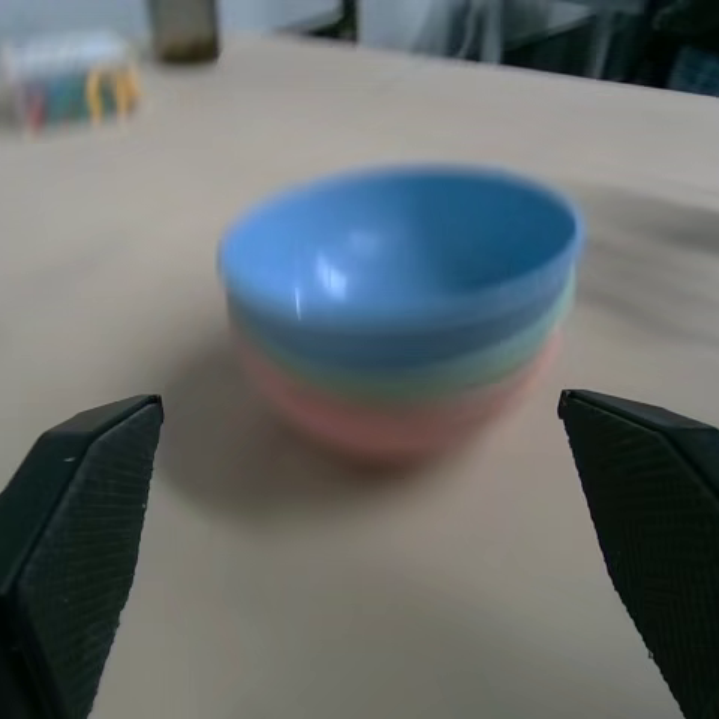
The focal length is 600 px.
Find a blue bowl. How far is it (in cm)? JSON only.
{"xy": [316, 265], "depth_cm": 27.4}
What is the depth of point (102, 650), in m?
0.074
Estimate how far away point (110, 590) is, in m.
0.077
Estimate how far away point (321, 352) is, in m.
0.189
